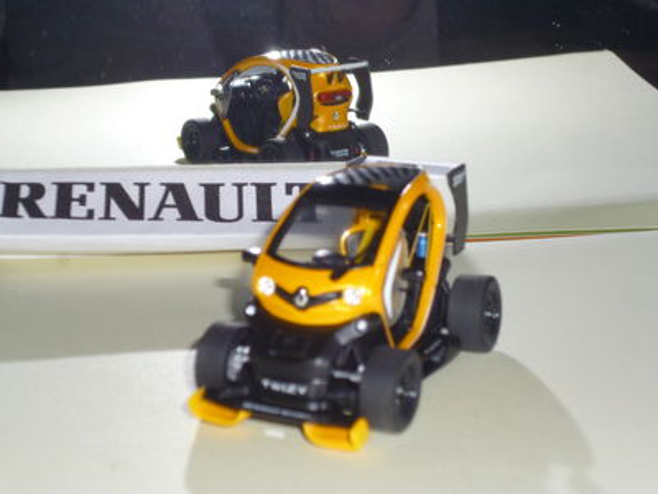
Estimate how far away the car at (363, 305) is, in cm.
24.9
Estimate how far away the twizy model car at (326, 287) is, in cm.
24.9
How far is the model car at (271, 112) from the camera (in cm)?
41.2
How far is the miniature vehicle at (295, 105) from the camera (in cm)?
41.2
